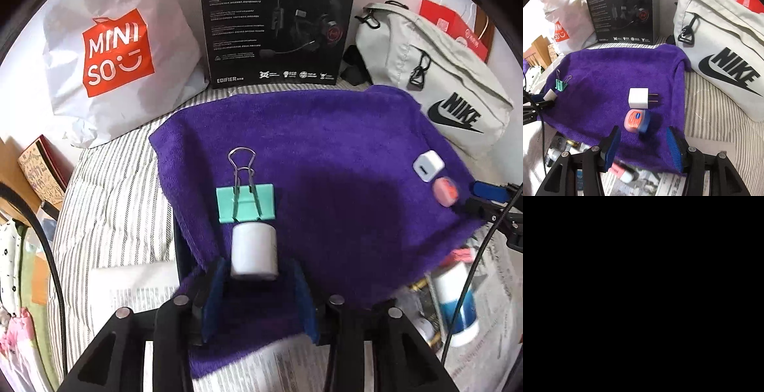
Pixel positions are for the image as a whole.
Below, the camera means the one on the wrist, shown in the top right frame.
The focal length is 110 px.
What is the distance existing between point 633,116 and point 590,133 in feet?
0.257

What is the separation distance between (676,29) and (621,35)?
184mm

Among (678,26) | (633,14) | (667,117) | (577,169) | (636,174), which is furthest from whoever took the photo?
(633,14)

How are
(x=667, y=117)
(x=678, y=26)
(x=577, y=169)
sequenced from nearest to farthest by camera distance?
(x=577, y=169) → (x=667, y=117) → (x=678, y=26)

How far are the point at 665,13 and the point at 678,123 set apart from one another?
339 millimetres

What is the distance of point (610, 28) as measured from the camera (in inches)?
10.91

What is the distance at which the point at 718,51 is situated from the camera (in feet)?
0.450

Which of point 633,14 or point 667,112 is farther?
point 633,14

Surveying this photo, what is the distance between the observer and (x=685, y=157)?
2.63 inches

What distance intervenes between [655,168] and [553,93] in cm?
26.0

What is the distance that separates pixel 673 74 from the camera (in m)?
0.193

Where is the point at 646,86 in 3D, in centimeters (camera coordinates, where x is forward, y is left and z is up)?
(19.7, -0.6, 2.2)

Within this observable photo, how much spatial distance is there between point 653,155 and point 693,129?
0.246 ft

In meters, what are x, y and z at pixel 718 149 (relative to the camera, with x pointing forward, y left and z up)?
(0.117, -0.114, -0.077)

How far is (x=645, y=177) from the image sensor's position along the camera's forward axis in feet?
0.378

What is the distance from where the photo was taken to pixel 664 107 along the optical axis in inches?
6.69

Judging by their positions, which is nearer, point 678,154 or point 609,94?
point 678,154

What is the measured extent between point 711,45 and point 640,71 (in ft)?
0.496

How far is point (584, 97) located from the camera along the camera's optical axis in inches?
7.61

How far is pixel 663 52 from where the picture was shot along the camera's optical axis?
20.9 centimetres

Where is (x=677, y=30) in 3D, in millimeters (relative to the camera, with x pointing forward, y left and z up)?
(190, -72, 147)

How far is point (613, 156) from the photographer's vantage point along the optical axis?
0.255 feet

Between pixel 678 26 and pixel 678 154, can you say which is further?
pixel 678 26
